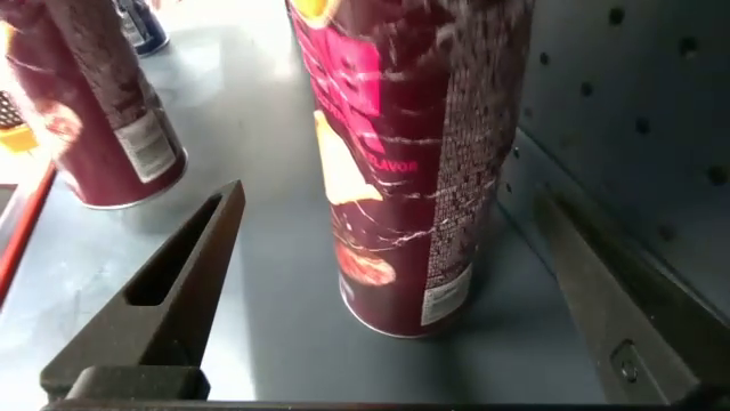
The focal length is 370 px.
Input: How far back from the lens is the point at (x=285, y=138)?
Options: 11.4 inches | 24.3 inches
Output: 11.4 inches
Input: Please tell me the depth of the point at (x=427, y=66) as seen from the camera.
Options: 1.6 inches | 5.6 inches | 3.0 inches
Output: 3.0 inches
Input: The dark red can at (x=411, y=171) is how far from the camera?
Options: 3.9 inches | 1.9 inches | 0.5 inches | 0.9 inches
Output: 3.9 inches
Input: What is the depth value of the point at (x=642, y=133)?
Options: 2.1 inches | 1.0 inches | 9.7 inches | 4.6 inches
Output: 4.6 inches
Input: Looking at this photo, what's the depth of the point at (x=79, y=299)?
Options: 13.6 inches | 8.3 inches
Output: 8.3 inches
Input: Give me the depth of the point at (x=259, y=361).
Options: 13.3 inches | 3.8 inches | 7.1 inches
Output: 7.1 inches
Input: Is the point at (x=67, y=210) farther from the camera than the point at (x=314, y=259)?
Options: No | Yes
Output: Yes
